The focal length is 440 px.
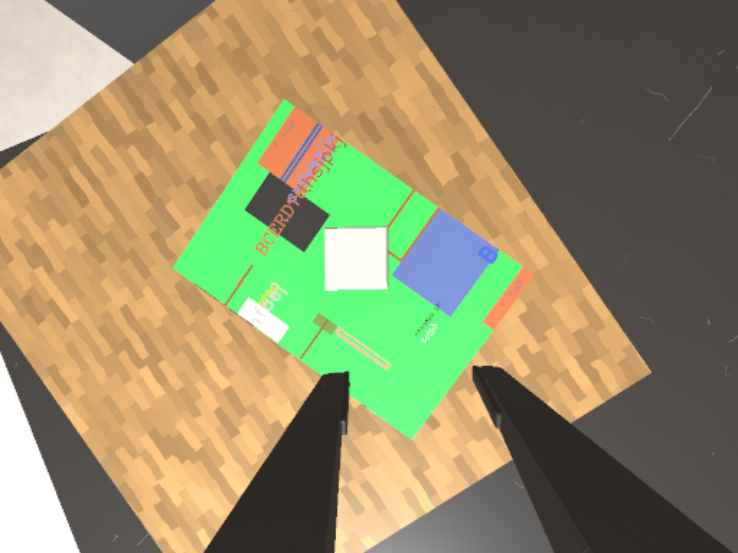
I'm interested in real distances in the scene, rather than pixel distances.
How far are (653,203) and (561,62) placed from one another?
0.407 feet

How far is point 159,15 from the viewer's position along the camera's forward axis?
740 mm

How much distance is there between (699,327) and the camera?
32.9cm

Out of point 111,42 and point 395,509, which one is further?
point 111,42

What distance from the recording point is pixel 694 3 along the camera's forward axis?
1.038 ft

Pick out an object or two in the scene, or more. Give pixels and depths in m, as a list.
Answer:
- book [350, 329]: 0.321 m
- cube [356, 258]: 0.278 m

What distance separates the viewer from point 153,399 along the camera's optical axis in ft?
1.18

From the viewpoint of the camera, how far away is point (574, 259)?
33.2 cm

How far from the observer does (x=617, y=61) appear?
1.056 feet

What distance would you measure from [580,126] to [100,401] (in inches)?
17.08

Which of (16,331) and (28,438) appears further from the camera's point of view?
(28,438)

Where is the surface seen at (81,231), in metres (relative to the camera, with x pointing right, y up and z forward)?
(-0.231, 0.037, 0.356)

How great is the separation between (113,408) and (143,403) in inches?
1.03

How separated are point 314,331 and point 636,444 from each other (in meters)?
0.26

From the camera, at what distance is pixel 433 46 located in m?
0.33

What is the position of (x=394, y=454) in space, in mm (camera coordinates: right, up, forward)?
(20, -140, 349)

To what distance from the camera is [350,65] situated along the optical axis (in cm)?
33.4
